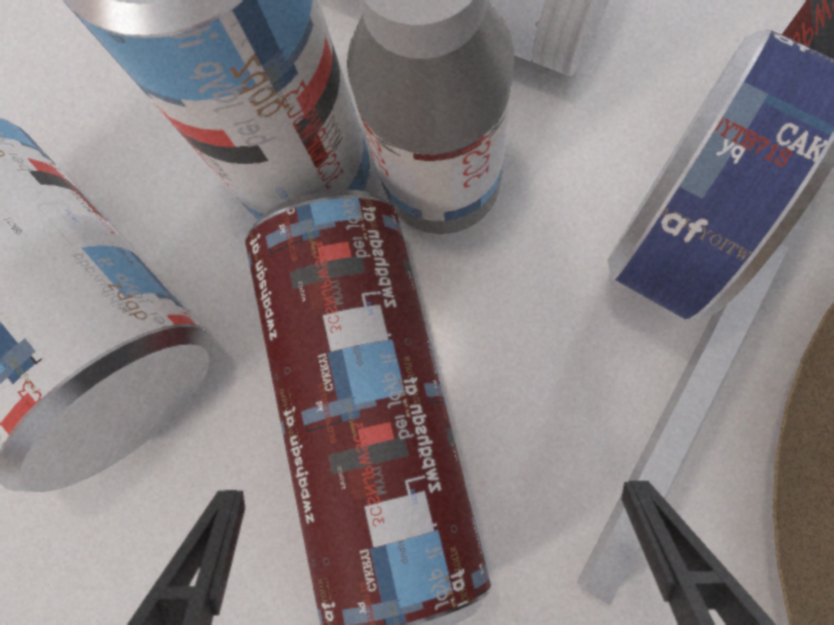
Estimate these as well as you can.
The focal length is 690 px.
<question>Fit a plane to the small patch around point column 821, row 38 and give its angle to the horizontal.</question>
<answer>90°</answer>
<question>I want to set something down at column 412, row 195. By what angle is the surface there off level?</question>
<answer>90°</answer>
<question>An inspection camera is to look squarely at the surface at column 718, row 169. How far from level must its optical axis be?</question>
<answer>63°</answer>
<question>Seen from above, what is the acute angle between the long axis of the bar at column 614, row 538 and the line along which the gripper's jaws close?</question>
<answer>59°</answer>
